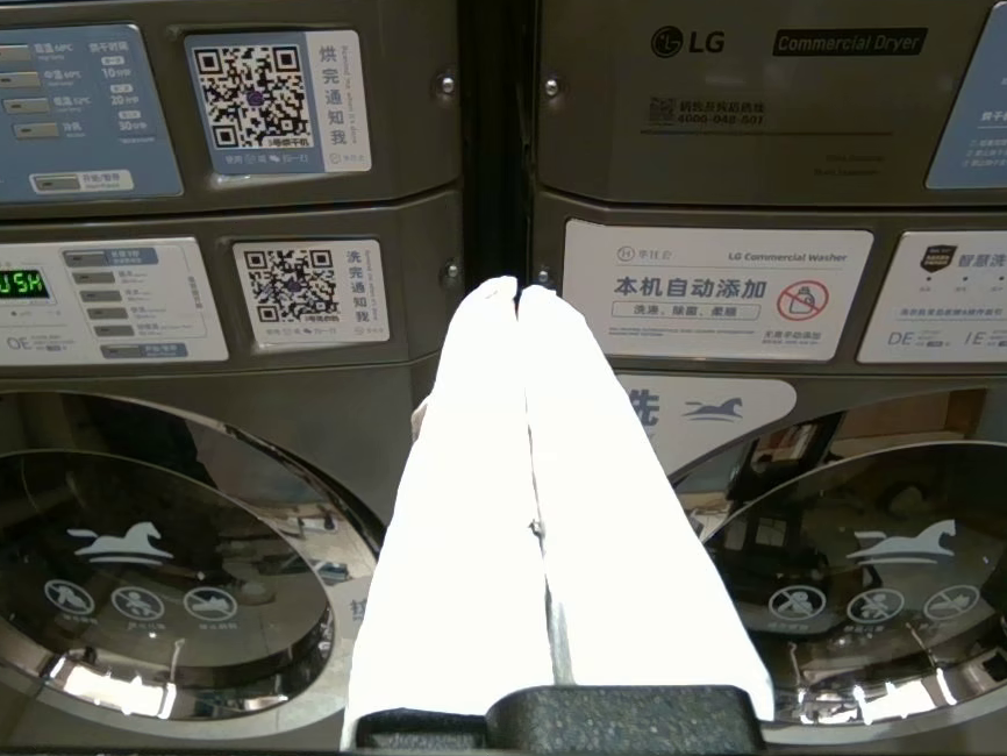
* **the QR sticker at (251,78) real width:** 0.064 metres
